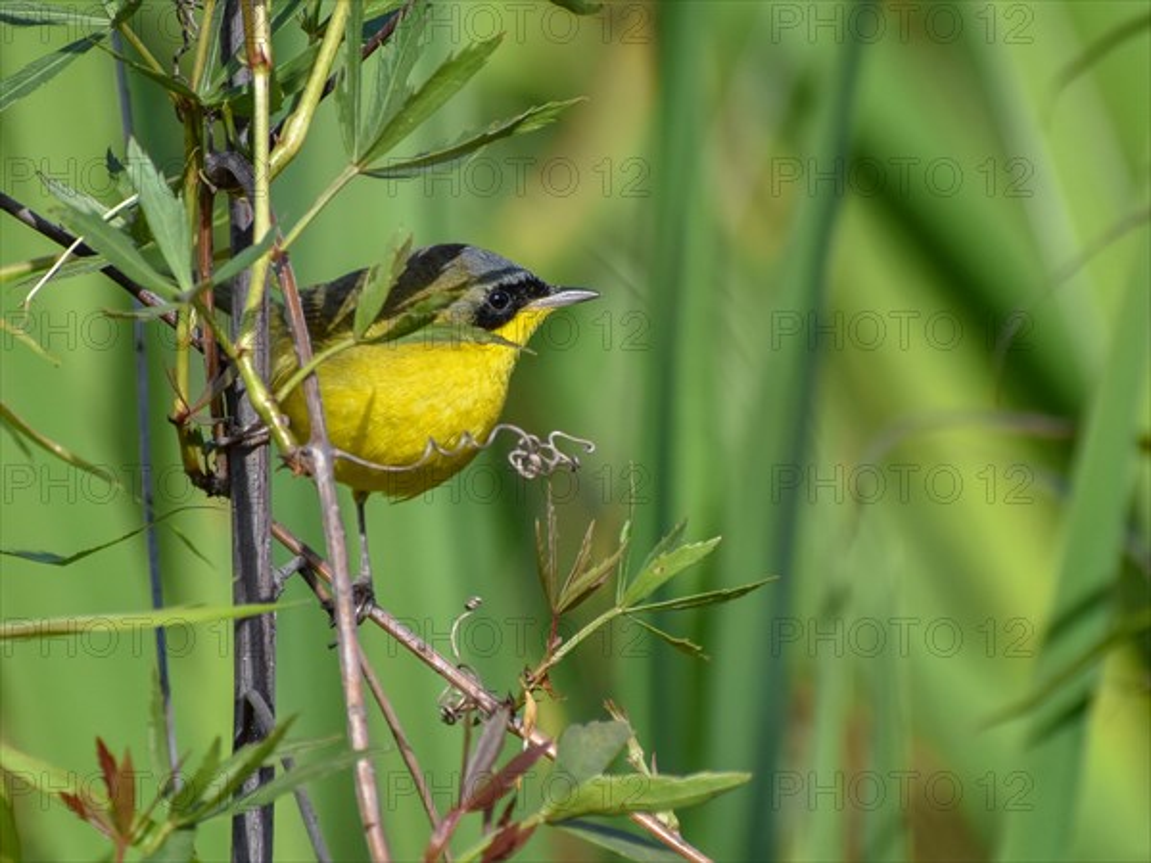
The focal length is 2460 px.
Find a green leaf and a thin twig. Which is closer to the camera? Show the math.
Green leaf: pixel (472, 142), depth ≈ 45.5 cm
Thin twig: pixel (146, 463), depth ≈ 51.8 cm
Comparison: 45.5 < 51.8
Closer to the camera: green leaf
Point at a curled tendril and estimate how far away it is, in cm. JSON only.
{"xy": [520, 457], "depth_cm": 53.8}
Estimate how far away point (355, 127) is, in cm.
44.2
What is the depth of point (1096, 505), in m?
0.80
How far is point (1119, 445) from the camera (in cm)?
80.3
